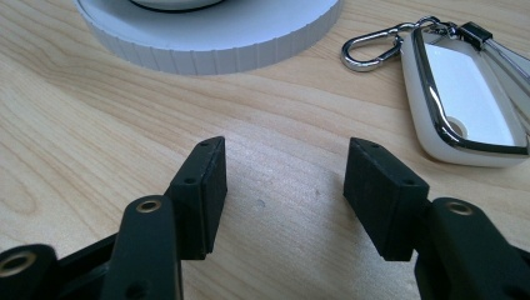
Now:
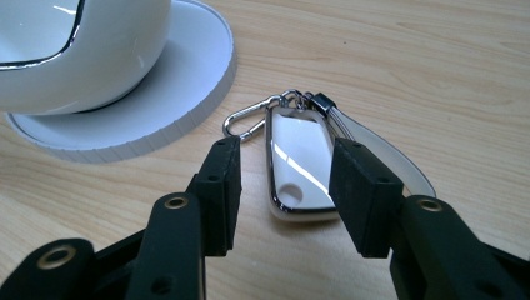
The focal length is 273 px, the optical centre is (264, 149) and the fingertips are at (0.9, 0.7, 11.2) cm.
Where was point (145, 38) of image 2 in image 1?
out of view
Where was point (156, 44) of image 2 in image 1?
out of view
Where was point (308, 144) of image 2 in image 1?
[462, 78]
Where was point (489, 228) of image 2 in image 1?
out of view
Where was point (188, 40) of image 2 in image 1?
out of view
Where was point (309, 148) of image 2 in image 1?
[464, 82]
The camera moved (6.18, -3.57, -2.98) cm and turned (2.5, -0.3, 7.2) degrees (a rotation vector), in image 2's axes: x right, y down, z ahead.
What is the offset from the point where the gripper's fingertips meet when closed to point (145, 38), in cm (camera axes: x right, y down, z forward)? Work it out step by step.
Match in image 1: out of view, so can't triangulate
Estimated depth ≈ 14.5 cm
Right of the camera = (x − centre x) × depth / focal length = (145 − 264) × 14.5 / 273 = -6.3 cm
Down from the camera = (y − centre y) × depth / focal length = (38 − 149) × 14.5 / 273 = -5.9 cm
From the fingertips = (right, down, depth) − fingertips = (-6.3, -5.9, 14.5) − (0.9, 0.7, 11.2) = (-7.2, -6.6, 3.3) cm
Would closing now pinch that exact spot? no
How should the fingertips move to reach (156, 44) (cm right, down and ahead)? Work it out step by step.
Match in image 1: out of view, so can't triangulate
Estimated depth ≈ 15.8 cm
Right of the camera = (x − centre x) × depth / focal length = (156 − 264) × 15.8 / 273 = -6.3 cm
Down from the camera = (y − centre y) × depth / focal length = (44 − 149) × 15.8 / 273 = -6.1 cm
From the fingertips = (right, down, depth) − fingertips = (-6.3, -6.1, 15.8) − (0.9, 0.7, 11.2) = (-7.2, -6.8, 4.6) cm
Would closing now pinch that exact spot? no
